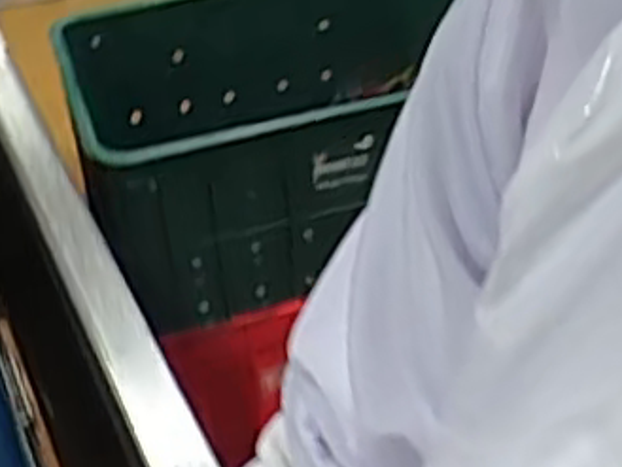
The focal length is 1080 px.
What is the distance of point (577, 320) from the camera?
21.3 cm

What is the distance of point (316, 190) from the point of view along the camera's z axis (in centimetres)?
117.8

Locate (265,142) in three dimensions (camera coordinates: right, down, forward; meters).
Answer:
(-0.047, -0.093, 1.107)

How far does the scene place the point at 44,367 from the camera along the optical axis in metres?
1.119

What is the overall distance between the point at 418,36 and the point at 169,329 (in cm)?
59.3

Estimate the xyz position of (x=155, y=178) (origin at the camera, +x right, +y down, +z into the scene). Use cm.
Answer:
(-15.4, -5.4, 106.6)

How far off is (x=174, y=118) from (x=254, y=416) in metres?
0.434

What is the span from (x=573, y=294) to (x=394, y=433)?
4.56 inches

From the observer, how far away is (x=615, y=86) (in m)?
0.208

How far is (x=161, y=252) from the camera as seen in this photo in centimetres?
113.0

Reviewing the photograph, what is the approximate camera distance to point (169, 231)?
44.03 inches

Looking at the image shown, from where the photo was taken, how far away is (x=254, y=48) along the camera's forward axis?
1.446m

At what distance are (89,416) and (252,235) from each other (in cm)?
26.2

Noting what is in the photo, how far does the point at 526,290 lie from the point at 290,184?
938 mm

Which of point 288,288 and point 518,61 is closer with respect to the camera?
point 518,61

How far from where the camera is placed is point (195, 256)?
116.0cm

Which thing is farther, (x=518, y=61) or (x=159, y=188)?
(x=159, y=188)

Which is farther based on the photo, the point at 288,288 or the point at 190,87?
the point at 190,87

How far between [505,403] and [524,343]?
14mm

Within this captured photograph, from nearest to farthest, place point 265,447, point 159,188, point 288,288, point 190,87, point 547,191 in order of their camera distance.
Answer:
point 547,191
point 265,447
point 159,188
point 288,288
point 190,87

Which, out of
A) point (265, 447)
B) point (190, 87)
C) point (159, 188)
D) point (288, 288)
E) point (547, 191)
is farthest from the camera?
point (190, 87)

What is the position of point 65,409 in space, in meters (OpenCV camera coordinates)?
(-0.261, 0.187, 1.132)

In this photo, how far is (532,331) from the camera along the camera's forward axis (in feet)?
0.733
